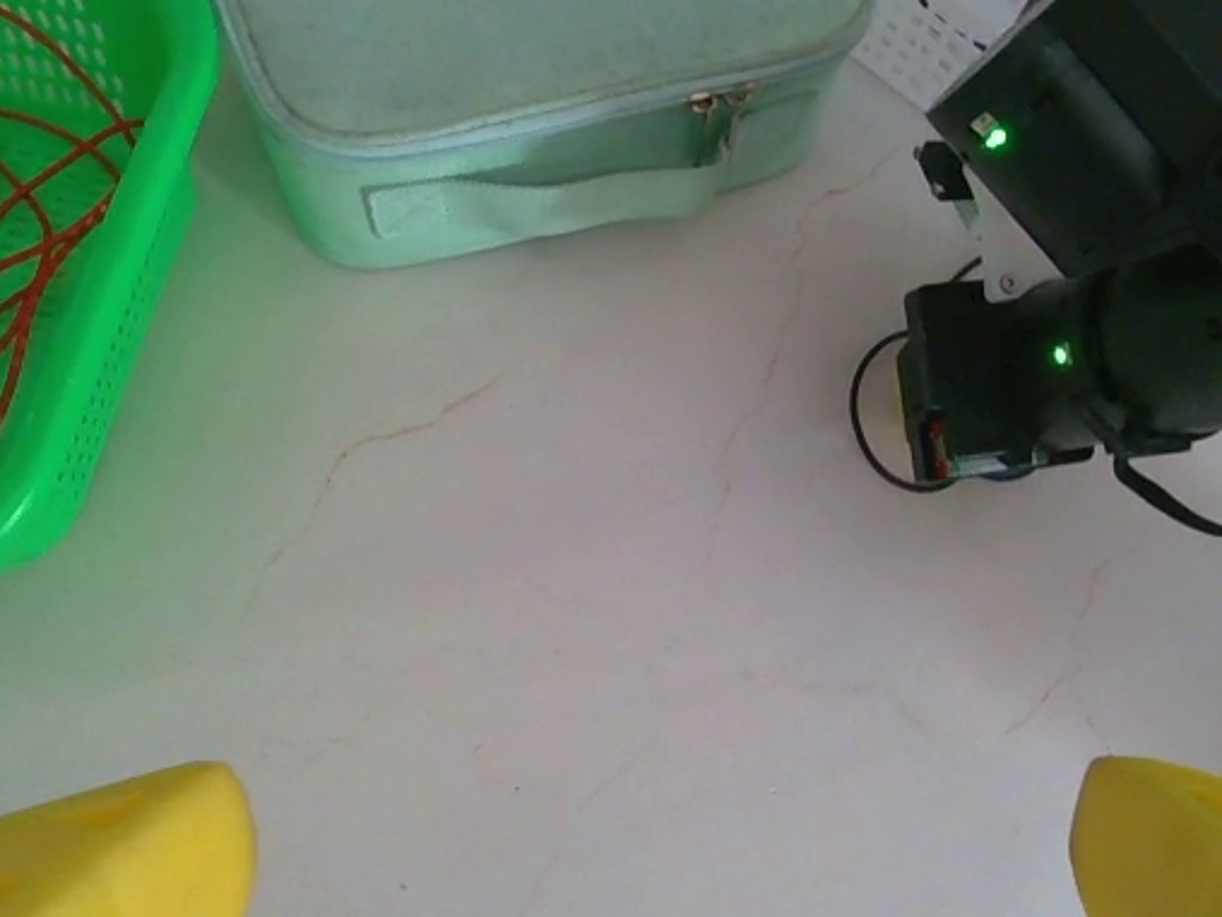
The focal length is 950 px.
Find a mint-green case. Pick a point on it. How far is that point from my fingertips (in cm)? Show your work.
Where the fingertips would meet: at (662, 810), depth ≈ 9.4 cm
Mint-green case: at (479, 51), depth ≈ 35.1 cm
Forward = object depth - fingertip depth = 35.1 - 9.4 = 25.7 cm
Right of the fingertips ≈ -6.4 cm
Down from the fingertips ≈ -18.6 cm
Total distance = √(forward² + right² + down²) = √(25.7² + (-6.4)² + (-18.6)²) = 32.4 cm
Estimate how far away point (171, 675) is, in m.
0.35
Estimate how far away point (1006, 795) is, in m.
0.37
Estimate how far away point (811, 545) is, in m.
0.39
